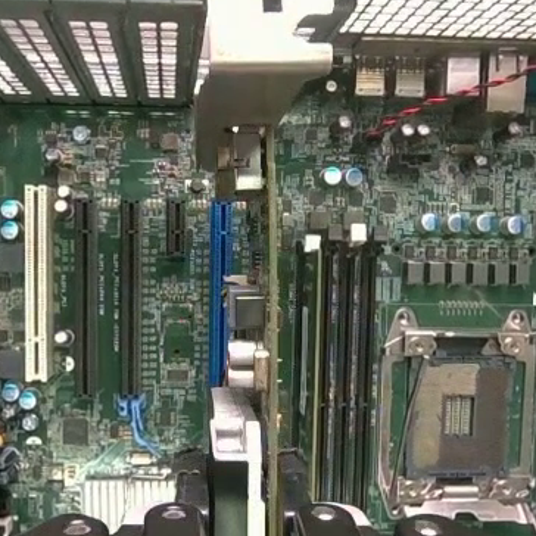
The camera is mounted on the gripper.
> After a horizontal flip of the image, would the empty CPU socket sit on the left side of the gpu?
Yes.
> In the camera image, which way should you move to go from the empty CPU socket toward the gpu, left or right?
Left.
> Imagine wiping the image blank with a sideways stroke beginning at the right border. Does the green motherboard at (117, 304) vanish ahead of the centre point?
No.
